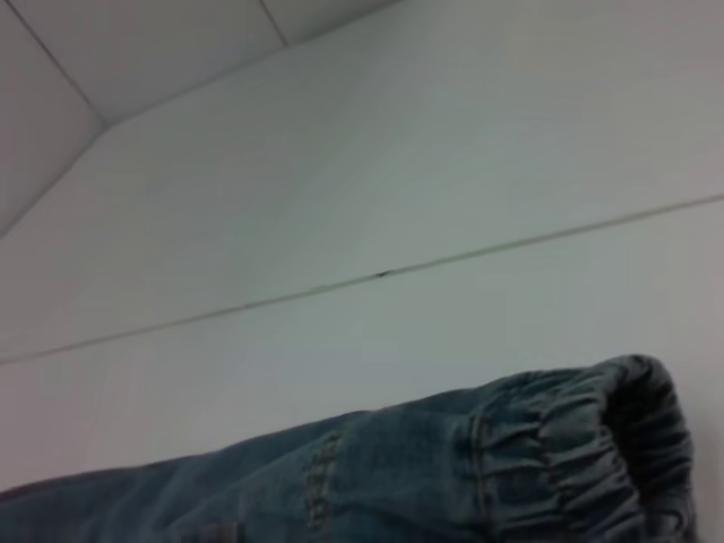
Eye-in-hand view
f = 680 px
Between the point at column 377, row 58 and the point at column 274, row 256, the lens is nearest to the point at column 274, row 256.
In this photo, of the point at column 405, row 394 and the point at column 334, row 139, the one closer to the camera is the point at column 405, row 394.
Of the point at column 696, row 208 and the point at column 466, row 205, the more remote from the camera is the point at column 466, row 205.
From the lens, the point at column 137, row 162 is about 92 centimetres away.
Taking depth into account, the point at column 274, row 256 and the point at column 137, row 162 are 48 centimetres apart.
